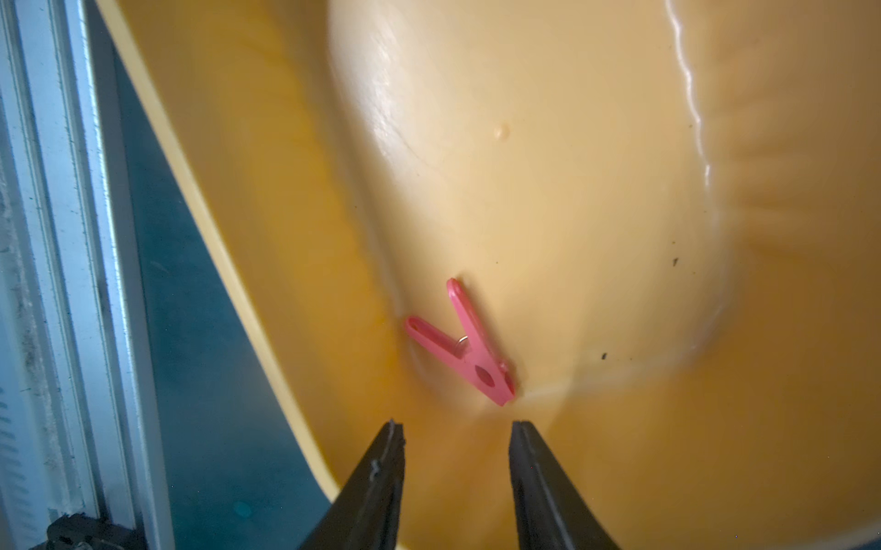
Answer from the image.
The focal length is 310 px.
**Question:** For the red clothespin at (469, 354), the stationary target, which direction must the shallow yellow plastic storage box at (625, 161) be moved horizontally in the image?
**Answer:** left

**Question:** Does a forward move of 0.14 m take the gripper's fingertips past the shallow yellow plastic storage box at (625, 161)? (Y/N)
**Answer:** Y

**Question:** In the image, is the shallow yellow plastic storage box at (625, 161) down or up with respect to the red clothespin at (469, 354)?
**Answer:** up

